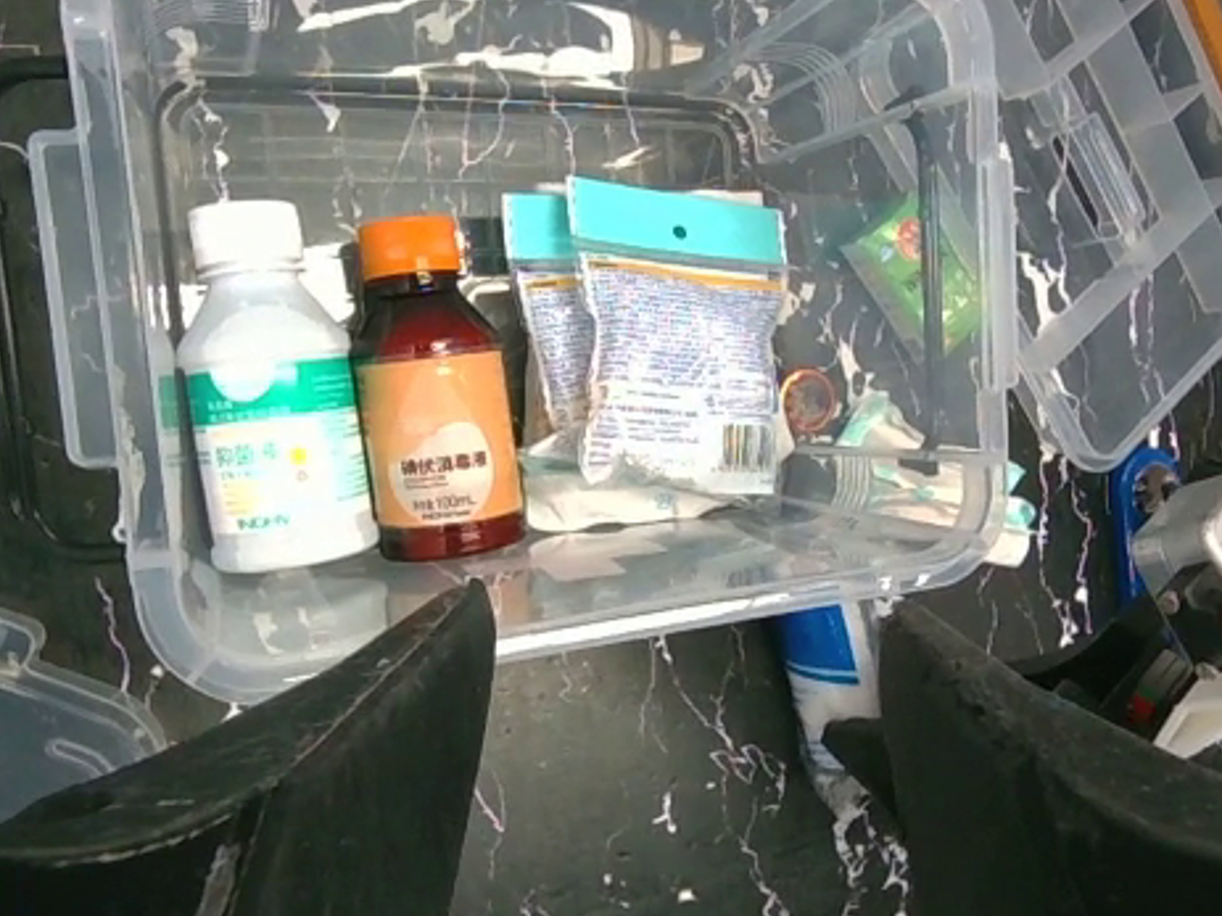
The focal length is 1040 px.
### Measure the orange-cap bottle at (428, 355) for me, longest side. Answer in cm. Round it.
10 centimeters

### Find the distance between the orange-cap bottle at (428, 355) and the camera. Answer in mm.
292 millimeters

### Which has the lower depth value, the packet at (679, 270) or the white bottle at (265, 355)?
the white bottle

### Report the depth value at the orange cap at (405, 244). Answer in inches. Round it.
12 inches

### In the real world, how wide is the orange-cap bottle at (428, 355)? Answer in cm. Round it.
4 centimeters

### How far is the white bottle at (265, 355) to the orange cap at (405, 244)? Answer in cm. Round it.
5 centimeters

